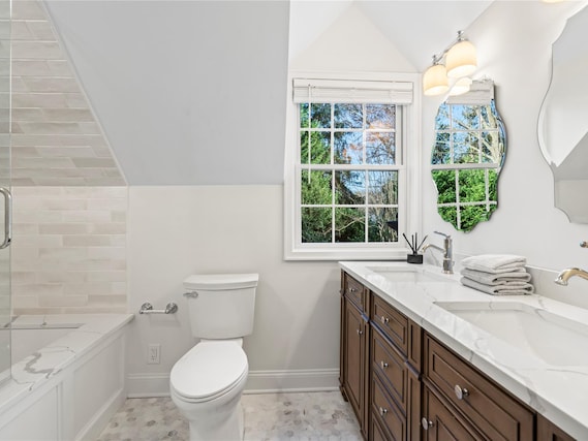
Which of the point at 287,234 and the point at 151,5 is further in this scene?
the point at 287,234

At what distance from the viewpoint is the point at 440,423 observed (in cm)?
91

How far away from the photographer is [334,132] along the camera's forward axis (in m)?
2.39

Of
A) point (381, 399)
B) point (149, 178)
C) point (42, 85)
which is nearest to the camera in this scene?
point (381, 399)

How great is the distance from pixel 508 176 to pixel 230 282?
1.54 metres

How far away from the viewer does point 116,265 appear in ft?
7.10

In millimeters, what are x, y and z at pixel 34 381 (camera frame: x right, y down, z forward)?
(-1045, 649, 1304)

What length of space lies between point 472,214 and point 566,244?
1.79 ft

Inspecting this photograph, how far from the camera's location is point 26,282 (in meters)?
2.11

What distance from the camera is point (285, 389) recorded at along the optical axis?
7.33ft

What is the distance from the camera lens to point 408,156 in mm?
2397

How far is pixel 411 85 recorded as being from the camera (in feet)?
7.52

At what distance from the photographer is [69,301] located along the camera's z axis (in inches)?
84.4

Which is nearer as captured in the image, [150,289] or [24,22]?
[24,22]

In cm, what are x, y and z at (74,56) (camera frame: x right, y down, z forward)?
(-105, -79, 156)

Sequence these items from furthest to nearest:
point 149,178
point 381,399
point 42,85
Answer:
point 149,178, point 42,85, point 381,399

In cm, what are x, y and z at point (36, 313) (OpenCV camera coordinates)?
(-170, 61, 213)

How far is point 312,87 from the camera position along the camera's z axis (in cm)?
224

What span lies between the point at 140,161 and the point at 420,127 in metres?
1.89

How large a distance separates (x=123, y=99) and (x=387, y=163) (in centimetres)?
176

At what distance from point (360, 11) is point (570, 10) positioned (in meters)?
1.38

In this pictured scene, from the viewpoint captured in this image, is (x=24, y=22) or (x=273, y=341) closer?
(x=24, y=22)

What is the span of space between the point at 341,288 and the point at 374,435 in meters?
0.85
